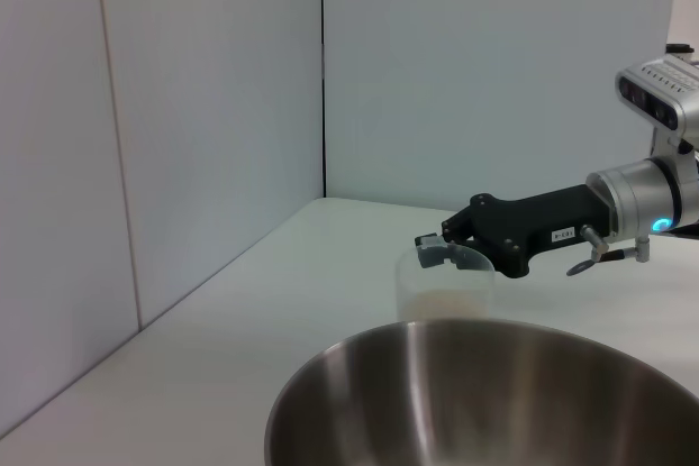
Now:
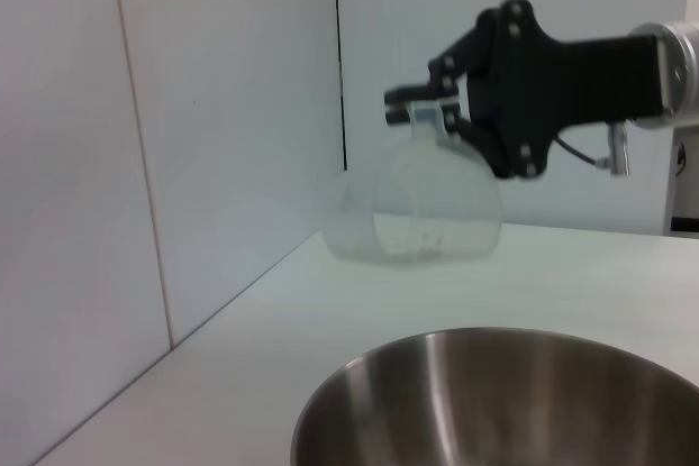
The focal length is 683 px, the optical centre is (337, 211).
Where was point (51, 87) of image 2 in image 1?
[26, 49]
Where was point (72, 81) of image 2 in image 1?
[49, 44]
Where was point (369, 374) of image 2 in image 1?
[347, 361]
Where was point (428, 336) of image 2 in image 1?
[409, 324]
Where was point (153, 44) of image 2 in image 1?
[136, 13]
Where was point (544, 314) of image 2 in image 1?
[522, 310]
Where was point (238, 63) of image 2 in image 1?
[223, 40]
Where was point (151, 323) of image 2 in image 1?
[121, 303]
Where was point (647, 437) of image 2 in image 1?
[628, 434]
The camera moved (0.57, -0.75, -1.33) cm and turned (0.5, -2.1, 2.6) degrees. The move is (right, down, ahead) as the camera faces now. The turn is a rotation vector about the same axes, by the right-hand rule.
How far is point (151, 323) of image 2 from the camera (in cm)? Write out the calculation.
Match in image 1: (121, 303)
Lens distortion: small
Corrected for the turn = (121, 303) rotated by (-0.5, 2.1, -2.6) degrees = (152, 317)
Parallax in y = 317 - 323 = -6 px, too small to triangulate
Estimated depth ≈ 57.8 cm
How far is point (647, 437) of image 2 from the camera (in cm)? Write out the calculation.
Match in image 1: (628, 434)
Lens distortion: small
Corrected for the turn = (628, 434) rotated by (-0.5, 2.1, -2.6) degrees = (669, 430)
Parallax in x = 669 - 647 = 22 px
Pixels from centre = 669 - 337 = 332 px
Depth = (focal length × move right - pixels from centre × move ahead) / parallax = (683 × 0.57 - 332 × (-1.33)) / 22 = (389.31 - (-441.56)) / 22 = 830.87 / 22 = 37.8 cm
